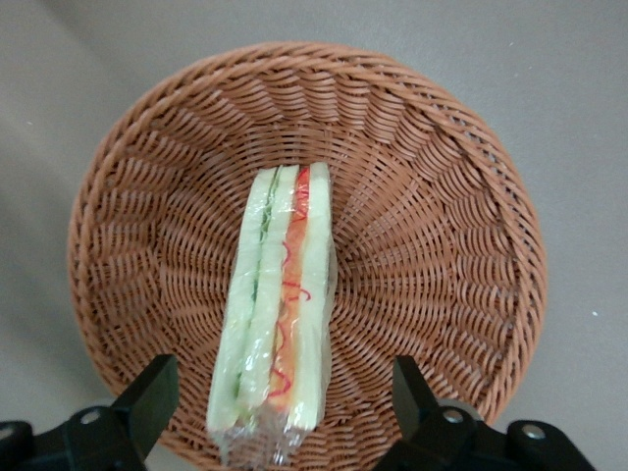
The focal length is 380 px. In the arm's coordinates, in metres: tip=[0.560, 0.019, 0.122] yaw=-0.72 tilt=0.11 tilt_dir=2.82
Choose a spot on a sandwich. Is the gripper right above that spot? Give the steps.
Sandwich: at (280, 314)
Spot straight below the gripper: (293, 346)
Error right in the image ≈ -0.008 m
Error up in the image ≈ 0.012 m
Image right, in the arm's axes = (cos(yaw), sin(yaw)) = (cos(-0.72), sin(-0.72)) = (0.752, -0.659)
Image up, in the arm's axes = (-sin(yaw), cos(yaw)) = (0.659, 0.752)
Move = error right × image right + error up × image up = -0.008 × (0.752, -0.659) + 0.012 × (0.659, 0.752) = (0.002, 0.014) m
Target = tip + move = (0.560, 0.019) + (0.002, 0.014) = (0.562, 0.033) m
Distance to move = √(0.002² + 0.014²) = 0.014 m
Lined up (within 0.02 m)? 0.014 < 0.02, so yes
